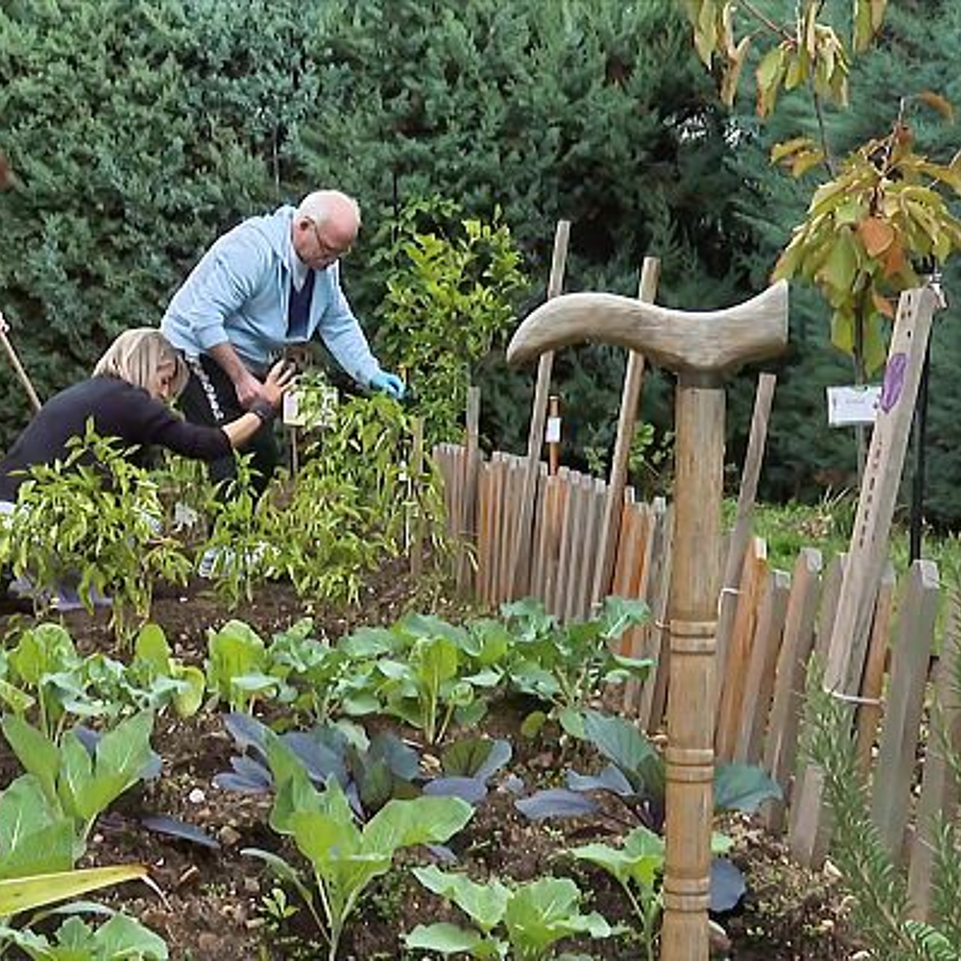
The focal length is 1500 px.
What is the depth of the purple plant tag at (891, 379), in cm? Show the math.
Edges: (898, 353), (886, 412)
True size: about 9.1 cm
Size in the image = sqrt((898 - 886)^2 + (412 - 353)^2) = 60 px
Depth = focal length * true size / size in the image = 1500 * 9.1 / 60 = 227.5 cm
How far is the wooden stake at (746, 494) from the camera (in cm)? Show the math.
Edges: (769, 373), (730, 591)
True size: about 39.8 cm
Size in the image = sqrt((769 - 730)^2 + (591 - 373)^2) = 221 px
Depth = focal length * true size / size in the image = 1500 * 39.8 / 221 = 270.1 cm
